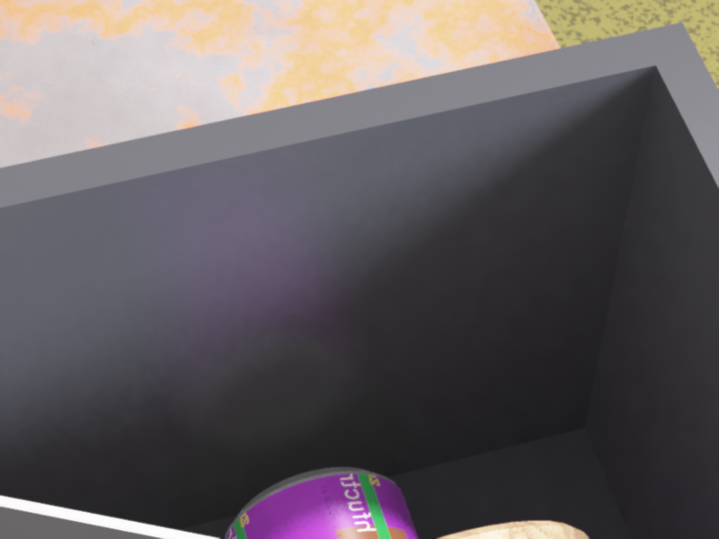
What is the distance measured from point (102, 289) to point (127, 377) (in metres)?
0.04

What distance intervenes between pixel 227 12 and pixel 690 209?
286 millimetres

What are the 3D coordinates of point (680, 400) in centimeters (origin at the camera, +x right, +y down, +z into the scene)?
(8.4, 3.4, 51.9)

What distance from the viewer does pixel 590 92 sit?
0.48 meters

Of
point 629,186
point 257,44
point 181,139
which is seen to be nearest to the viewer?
point 181,139

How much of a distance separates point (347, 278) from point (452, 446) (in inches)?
4.15

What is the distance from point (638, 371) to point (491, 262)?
5.6 cm

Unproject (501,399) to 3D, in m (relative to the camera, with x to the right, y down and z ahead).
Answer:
(0.042, 0.038, 0.587)

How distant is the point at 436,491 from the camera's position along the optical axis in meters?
0.60

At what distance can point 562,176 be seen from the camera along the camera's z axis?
50.6cm

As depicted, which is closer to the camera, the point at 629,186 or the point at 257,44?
the point at 629,186

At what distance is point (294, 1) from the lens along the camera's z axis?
0.73 meters

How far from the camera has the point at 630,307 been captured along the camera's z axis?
0.54 m

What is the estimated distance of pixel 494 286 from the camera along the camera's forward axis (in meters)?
0.54

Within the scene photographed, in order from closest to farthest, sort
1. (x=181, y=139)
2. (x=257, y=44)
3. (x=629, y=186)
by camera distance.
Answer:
(x=181, y=139) → (x=629, y=186) → (x=257, y=44)

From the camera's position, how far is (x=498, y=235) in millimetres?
519

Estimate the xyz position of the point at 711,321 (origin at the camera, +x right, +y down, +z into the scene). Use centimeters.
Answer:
(8.6, 1.3, 48.3)

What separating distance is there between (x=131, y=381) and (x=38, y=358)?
0.03 m

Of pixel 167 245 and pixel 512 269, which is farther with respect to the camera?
pixel 512 269

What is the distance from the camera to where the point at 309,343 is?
0.53m

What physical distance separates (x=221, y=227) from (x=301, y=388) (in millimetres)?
83

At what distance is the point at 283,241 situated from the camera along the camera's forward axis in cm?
49.4
